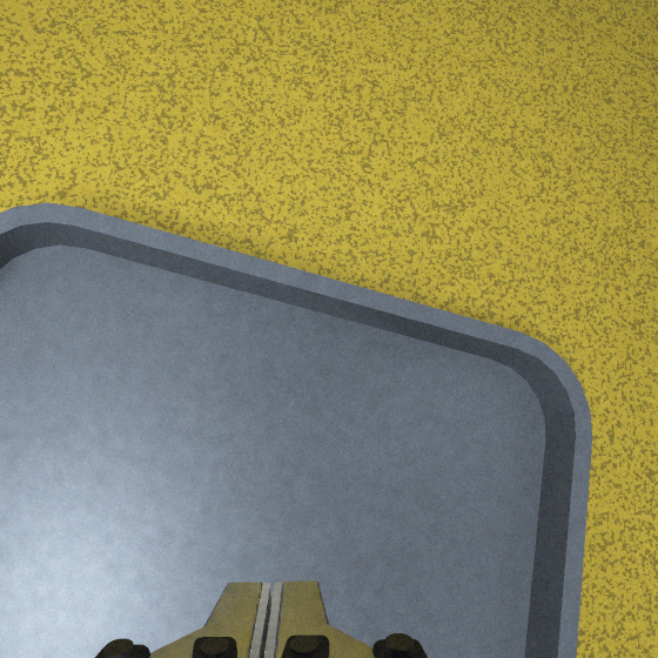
Query: I'd like the distance from the camera to the tray at <272, 450>.
Result: 0.24m
Query: Give me the range from the camera to the spot at <126, 563>.
Result: 0.22m
Query: In this picture, how far from the camera is the spot at <566, 306>?
Result: 0.29m
Query: Which one is closer up, the spot at <454, 497> or the spot at <598, 246>?
Result: The spot at <454, 497>
Query: what depth is the spot at <620, 214> at
Result: 0.31m
Query: Which is further off, the spot at <512, 207> or the spot at <362, 454>?
Result: The spot at <512, 207>
